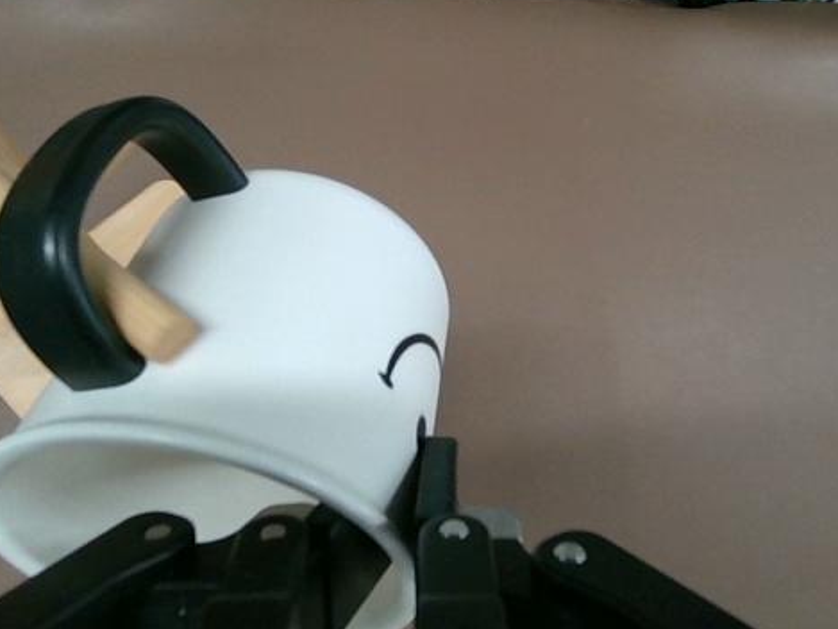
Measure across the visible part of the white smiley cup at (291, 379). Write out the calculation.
Physical size ≈ 8.2 cm
Endpoints: (30, 347), (436, 398)
Size in the image = √((436 - 30)² + (398 - 347)²) = 409 px
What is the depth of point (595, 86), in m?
0.549
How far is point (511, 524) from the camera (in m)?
0.136
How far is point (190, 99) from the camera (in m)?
0.488
